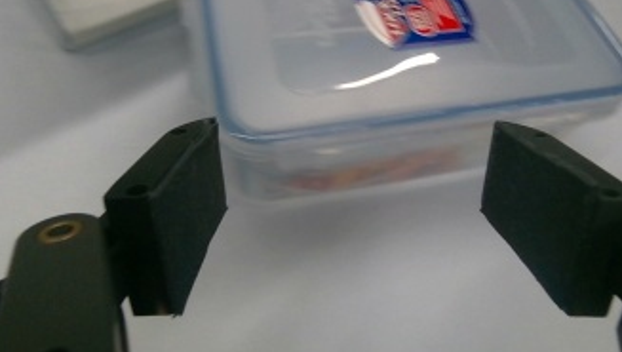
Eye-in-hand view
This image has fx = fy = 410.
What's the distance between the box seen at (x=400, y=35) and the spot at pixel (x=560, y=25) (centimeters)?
8.3
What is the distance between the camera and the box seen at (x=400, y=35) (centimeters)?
17.4
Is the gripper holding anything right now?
No, there is nothing held between its open jaws.
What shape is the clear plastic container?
It is rectangular with rounded corners.
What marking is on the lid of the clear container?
A red, white and blue sticker
